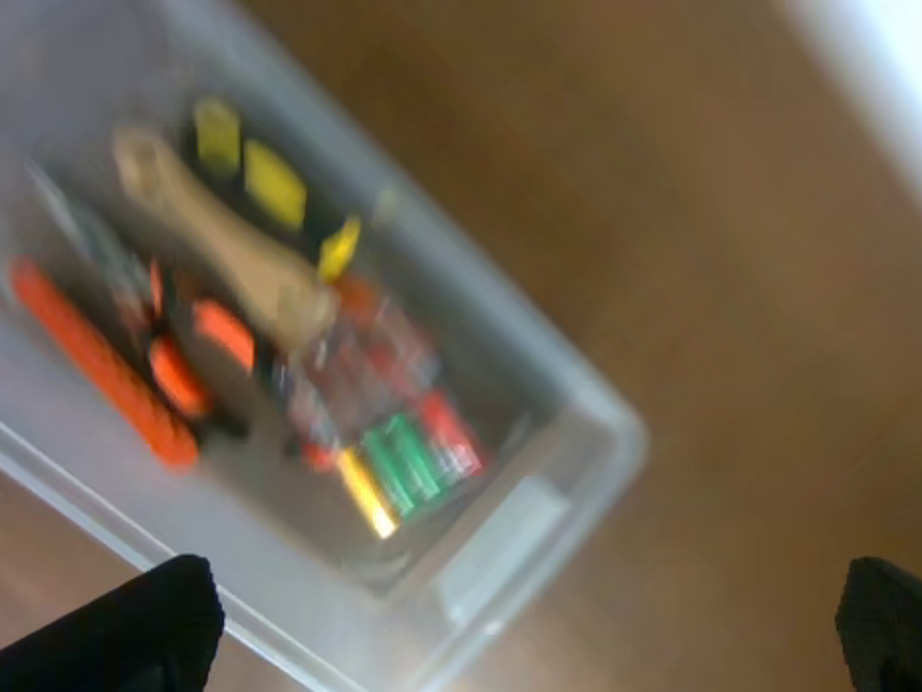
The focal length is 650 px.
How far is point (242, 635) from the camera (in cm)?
36.7
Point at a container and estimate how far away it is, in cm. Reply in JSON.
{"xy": [369, 615], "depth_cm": 38.5}
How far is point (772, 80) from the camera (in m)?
0.44
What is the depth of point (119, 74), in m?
0.34
